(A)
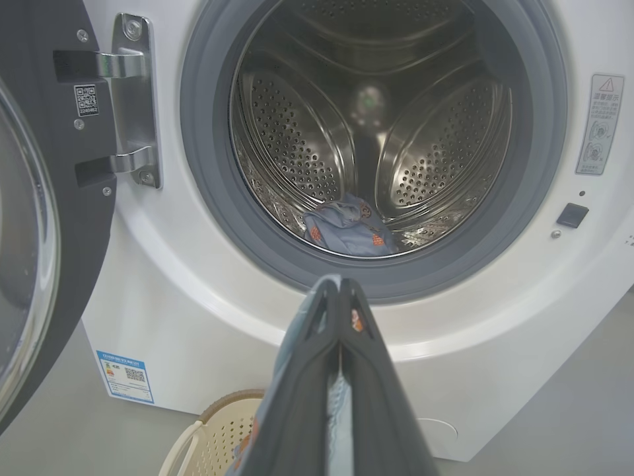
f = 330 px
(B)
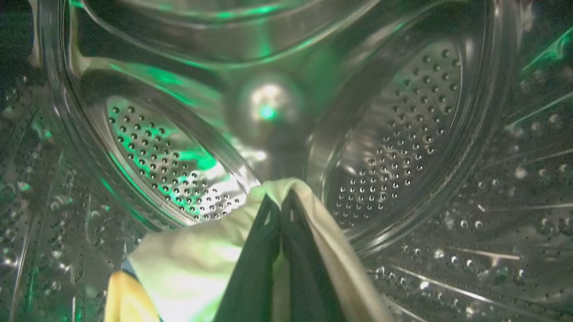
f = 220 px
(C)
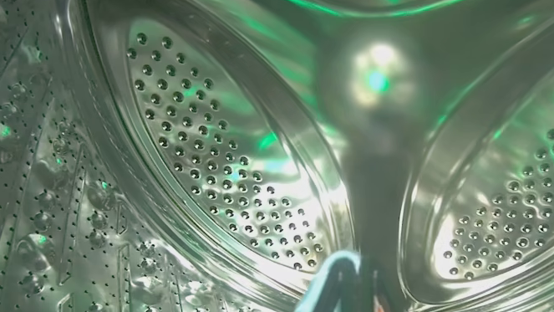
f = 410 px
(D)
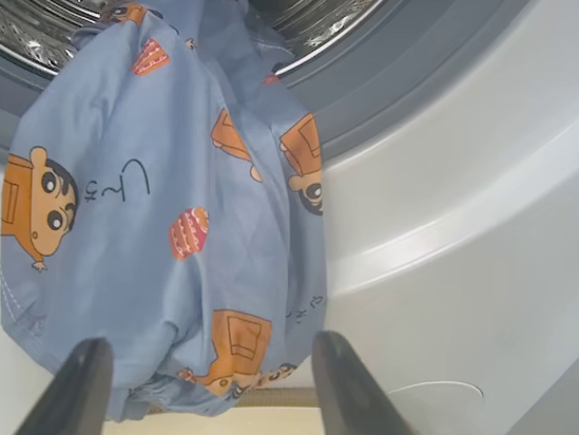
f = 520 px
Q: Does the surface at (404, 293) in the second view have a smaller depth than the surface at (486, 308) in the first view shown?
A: yep
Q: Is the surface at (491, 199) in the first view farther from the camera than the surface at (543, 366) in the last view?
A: nope
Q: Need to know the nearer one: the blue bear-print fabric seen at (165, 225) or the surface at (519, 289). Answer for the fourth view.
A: blue bear-print fabric seen at (165, 225)
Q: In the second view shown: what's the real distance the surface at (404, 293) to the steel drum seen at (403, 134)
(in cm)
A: 18.2
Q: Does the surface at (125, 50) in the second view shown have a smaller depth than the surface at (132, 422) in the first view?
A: yep
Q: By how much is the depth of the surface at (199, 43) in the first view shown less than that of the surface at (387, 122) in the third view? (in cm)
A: 6.5
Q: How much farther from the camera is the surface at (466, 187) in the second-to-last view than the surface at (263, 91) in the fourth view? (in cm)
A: 7.4
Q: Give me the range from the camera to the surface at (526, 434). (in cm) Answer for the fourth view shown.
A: 49.0
